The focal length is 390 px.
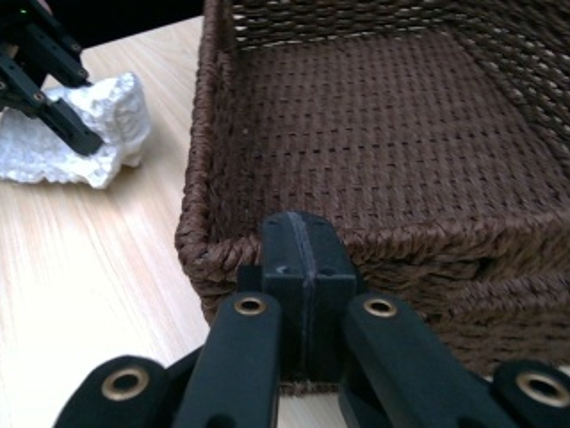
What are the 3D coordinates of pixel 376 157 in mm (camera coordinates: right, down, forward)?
(68, -42, 296)

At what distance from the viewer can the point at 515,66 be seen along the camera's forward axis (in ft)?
1.105

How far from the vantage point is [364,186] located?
0.278 m

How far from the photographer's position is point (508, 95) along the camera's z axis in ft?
1.094

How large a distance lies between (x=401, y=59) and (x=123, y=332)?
338 millimetres

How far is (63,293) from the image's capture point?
233mm

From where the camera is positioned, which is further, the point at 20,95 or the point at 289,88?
the point at 289,88

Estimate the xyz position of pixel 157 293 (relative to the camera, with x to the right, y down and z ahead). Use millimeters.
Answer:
(-79, 49, 234)

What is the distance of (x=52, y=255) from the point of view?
0.252 meters

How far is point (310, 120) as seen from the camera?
0.324 meters

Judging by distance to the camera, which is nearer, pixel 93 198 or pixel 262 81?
pixel 93 198

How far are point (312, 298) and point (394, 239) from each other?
0.113ft

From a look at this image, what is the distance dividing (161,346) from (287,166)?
0.152 meters

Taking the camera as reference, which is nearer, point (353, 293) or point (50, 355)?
point (353, 293)

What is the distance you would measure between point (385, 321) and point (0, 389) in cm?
22.6

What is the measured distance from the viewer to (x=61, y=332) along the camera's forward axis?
21.7 centimetres

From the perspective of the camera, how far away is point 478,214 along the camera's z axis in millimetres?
260

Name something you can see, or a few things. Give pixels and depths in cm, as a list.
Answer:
- cloth [41, 150]: 26.2 cm
